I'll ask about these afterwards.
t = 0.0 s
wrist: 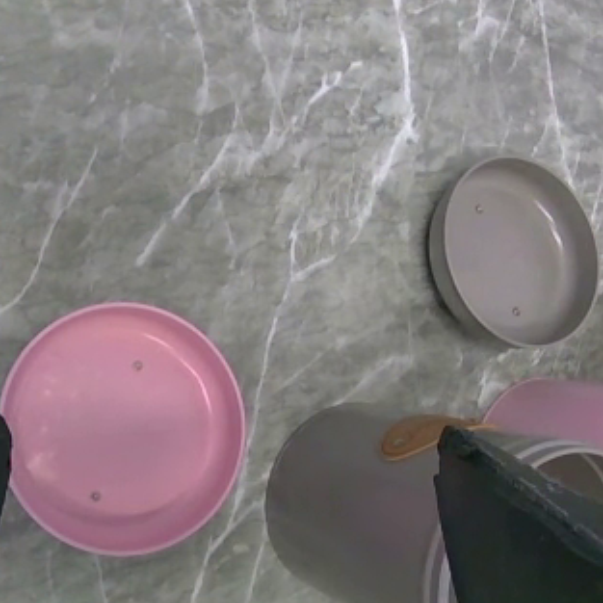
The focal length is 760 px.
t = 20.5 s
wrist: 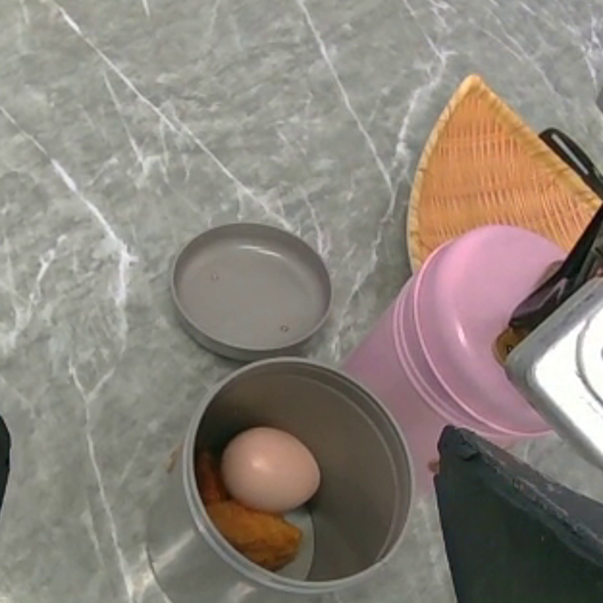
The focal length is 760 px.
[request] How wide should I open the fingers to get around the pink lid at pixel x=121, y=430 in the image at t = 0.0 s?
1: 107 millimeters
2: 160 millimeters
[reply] 1
